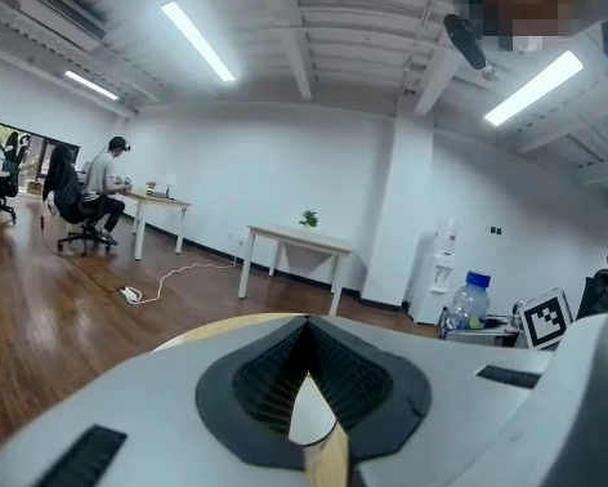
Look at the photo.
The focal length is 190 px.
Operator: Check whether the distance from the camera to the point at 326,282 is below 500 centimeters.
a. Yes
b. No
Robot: a
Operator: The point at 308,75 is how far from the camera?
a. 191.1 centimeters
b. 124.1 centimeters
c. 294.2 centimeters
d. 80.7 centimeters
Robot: a
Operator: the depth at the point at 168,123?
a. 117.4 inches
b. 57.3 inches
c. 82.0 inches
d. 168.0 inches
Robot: a
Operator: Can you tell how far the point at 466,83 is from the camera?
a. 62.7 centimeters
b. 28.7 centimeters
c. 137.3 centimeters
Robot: c
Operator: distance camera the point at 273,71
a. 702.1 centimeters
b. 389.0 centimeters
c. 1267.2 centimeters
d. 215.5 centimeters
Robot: d
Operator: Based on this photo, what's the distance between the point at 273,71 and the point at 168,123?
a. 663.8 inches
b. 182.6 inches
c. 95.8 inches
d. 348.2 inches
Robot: c
